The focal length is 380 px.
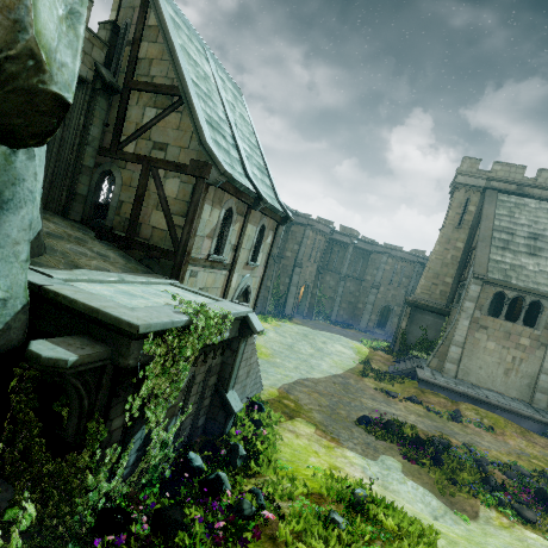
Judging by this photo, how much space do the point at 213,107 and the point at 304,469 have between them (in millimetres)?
12692

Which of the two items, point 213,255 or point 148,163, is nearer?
point 148,163

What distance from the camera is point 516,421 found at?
21.1 metres

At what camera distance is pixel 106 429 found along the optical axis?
20.3ft

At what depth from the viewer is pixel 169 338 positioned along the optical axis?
6988mm

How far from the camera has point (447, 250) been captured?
31203mm

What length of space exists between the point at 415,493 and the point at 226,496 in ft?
21.9

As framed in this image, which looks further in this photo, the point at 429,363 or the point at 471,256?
the point at 471,256

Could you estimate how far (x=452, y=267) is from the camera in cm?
3097

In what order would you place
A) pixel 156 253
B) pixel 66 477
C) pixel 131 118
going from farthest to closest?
pixel 131 118, pixel 156 253, pixel 66 477

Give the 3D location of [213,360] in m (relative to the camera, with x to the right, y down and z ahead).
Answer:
(-1.69, 2.38, 10.37)

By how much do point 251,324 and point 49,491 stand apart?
598 centimetres

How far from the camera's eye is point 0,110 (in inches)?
94.8

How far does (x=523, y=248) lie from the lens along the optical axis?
87.2 feet

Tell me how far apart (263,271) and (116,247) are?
29.7ft

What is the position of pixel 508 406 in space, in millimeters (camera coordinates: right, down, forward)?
(12485, 7158, 21263)

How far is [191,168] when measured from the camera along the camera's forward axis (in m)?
11.7

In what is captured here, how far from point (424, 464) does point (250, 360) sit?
22.5ft

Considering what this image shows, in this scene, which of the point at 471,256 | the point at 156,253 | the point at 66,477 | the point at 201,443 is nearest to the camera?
the point at 66,477

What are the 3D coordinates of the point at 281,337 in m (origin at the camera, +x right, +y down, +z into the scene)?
(0.44, 4.43, 26.42)

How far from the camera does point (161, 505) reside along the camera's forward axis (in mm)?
7051

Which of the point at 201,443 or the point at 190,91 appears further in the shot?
the point at 190,91

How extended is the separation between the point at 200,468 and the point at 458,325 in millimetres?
21284
